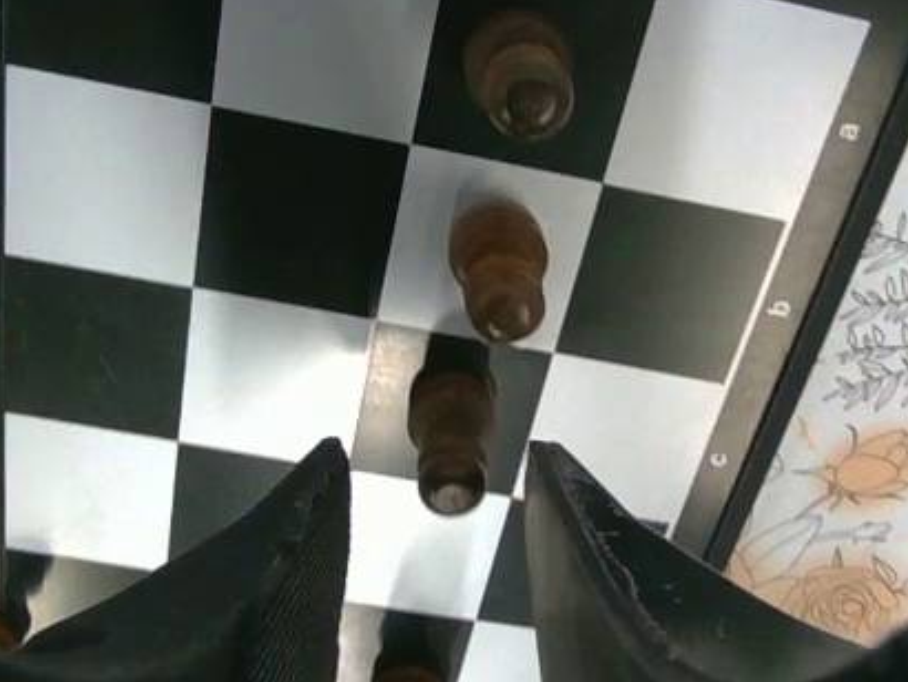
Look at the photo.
Operator: How distant is the small dark brown pawn located at (517, 63) from the checkered board located at (3, 147)? Answer in centimetres. Roughly is fine. Tell me briefly.
Robot: Just about 8cm.
Operator: Say the depth of the checkered board located at (3, 147). Answer in centimetres. Roughly is fine. Answer in a sentence.
Robot: I'd estimate 15cm.
